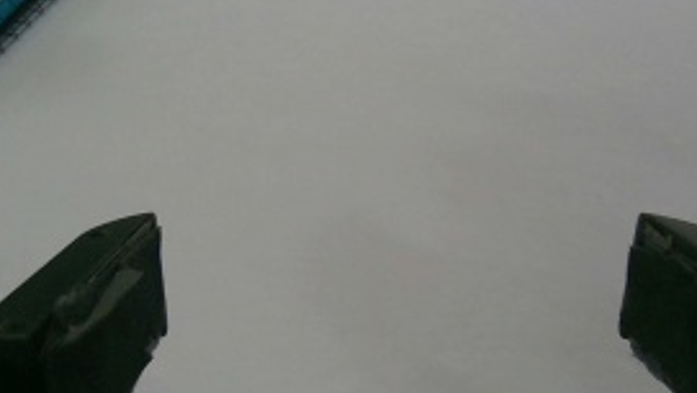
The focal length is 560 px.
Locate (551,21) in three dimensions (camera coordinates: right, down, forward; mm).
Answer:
(88, -76, 244)

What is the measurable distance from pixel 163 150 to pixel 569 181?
7.39 inches

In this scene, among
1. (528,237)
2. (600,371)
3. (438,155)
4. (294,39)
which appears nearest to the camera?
(600,371)

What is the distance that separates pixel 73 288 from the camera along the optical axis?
7.0 centimetres

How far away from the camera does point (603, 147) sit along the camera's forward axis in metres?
0.200

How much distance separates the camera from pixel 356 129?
24.3cm

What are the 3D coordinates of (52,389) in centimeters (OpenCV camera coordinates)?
(-3.3, 2.2, 6.1)

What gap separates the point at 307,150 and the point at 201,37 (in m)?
0.122

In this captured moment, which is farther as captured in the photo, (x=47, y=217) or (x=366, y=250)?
(x=47, y=217)

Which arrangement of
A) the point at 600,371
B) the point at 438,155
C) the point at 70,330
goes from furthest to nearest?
the point at 438,155 → the point at 600,371 → the point at 70,330

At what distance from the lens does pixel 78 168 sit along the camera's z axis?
29.0cm

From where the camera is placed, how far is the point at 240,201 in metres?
0.241

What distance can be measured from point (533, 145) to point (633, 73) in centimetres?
4.9

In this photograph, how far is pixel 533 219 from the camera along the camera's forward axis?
193 millimetres

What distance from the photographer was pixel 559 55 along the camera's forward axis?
23.2 cm

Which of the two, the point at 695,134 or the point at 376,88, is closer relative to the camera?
the point at 695,134

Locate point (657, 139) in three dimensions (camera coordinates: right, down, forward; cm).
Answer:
(10.8, -2.0, 19.6)

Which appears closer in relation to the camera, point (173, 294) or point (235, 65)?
point (173, 294)

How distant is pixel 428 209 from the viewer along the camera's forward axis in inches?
8.23

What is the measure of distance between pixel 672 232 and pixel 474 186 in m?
0.124

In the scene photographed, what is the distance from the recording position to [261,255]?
22.2cm

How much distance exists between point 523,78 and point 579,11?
1.71 inches

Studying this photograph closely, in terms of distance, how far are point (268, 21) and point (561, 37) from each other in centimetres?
15.4
